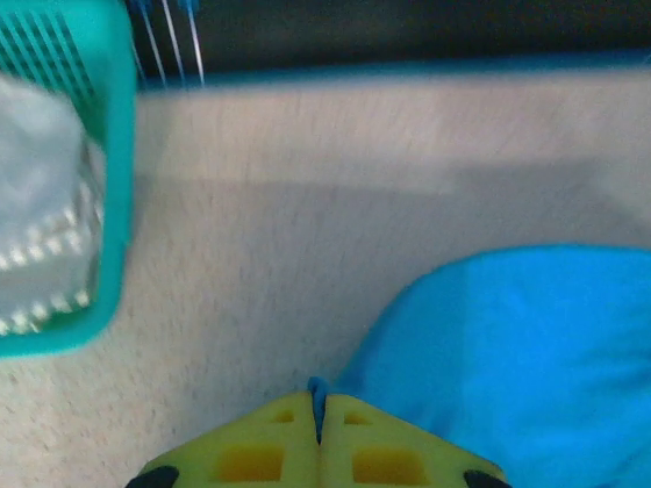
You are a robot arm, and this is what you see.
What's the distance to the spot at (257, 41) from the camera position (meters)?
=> Looks like 0.418m.
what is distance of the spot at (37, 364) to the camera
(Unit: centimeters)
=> I'd say 33.3cm.
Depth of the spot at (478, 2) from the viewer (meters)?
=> 0.419m.
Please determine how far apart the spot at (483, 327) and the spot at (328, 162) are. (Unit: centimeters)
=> I'd say 22.1cm.
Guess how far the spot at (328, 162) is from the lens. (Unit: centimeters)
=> Its depth is about 42.3cm.
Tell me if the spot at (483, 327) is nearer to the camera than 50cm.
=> yes
